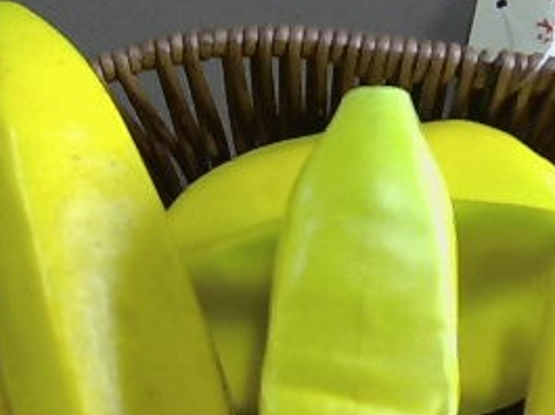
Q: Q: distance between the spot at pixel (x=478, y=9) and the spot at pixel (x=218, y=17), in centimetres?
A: Around 6.8 centimetres, point to point.
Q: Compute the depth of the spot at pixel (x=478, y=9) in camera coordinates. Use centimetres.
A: Close to 26.0 centimetres.
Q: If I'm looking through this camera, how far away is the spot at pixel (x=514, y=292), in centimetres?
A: Looks like 19.7 centimetres.
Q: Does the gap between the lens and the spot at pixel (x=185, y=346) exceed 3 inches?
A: yep
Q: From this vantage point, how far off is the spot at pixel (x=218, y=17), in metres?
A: The spot at pixel (x=218, y=17) sits about 0.264 metres away.
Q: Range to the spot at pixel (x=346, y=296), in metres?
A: The depth is 0.158 metres.
